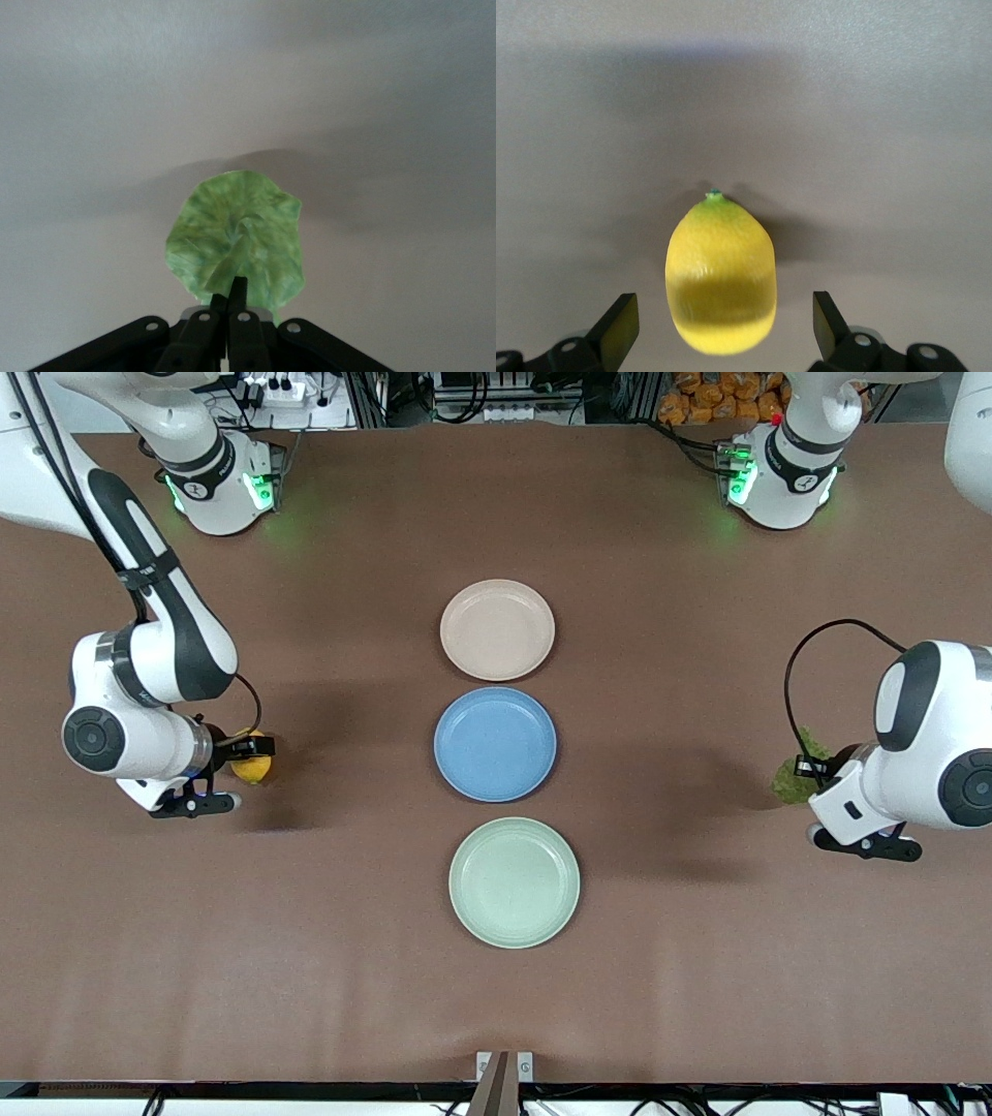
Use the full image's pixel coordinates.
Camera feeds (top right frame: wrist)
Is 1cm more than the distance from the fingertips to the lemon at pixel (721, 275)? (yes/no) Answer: no
